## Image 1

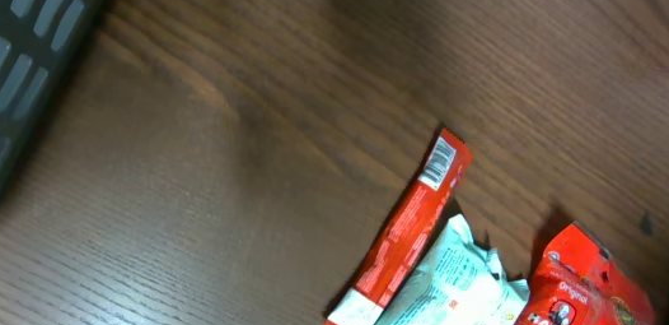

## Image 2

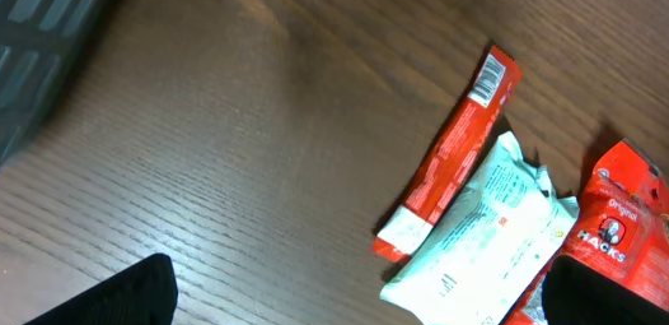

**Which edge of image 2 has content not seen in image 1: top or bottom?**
bottom

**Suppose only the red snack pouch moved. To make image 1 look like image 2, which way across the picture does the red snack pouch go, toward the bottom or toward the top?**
toward the top

